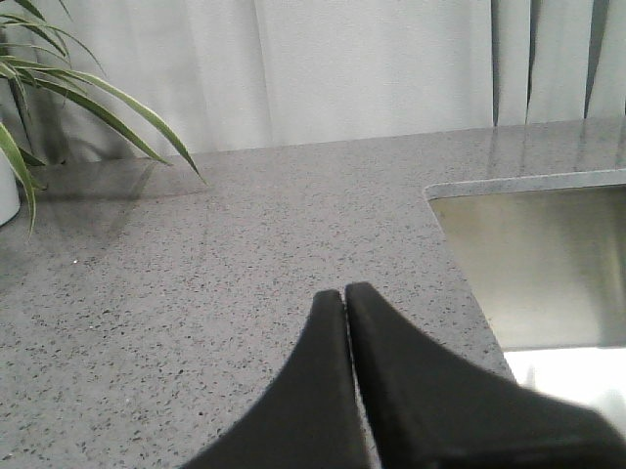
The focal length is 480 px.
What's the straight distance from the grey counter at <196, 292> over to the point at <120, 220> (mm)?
160 millimetres

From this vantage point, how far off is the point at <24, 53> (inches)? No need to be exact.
21 inches

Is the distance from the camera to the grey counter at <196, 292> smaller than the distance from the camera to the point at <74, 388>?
no

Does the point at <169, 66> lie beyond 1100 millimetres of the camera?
no

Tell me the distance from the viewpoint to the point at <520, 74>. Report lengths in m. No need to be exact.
0.54 metres

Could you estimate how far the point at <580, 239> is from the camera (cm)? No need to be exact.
50 centimetres

